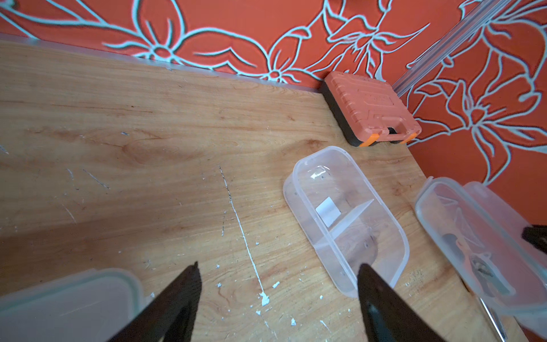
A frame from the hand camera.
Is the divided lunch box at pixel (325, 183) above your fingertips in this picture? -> Yes.
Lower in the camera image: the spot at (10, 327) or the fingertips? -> In the camera image, the spot at (10, 327) appears lower than the fingertips.
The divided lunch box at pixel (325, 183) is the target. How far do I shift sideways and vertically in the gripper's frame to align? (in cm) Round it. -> It's 9 cm to the right and 11 cm down in the gripper's frame.
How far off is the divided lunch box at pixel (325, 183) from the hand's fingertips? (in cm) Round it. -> 28 cm away.
